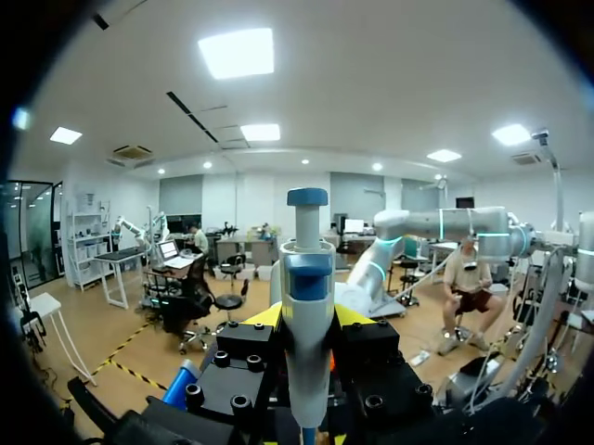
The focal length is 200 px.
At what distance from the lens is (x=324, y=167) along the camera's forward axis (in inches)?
196.44

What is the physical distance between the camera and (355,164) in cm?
460.9

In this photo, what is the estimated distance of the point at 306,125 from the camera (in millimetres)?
2729

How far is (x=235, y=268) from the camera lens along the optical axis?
102.76 inches

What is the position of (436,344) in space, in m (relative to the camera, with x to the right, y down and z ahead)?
(1.356, 1.175, 1.466)

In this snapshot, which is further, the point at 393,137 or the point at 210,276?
the point at 210,276

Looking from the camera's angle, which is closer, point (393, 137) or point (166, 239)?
point (166, 239)

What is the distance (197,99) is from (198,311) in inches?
87.04

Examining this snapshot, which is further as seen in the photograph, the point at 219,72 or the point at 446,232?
the point at 219,72

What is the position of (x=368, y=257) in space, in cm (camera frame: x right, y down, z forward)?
(19.8, 8.1, 59.8)

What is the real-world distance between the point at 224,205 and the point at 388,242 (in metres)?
5.268

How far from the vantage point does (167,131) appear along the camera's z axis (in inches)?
85.46

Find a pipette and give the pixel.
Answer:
(305, 316)

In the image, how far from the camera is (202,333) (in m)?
1.691

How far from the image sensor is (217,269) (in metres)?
3.692

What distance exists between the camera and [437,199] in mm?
5869

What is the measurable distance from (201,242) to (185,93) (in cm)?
331.4

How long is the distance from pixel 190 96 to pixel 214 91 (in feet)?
0.985
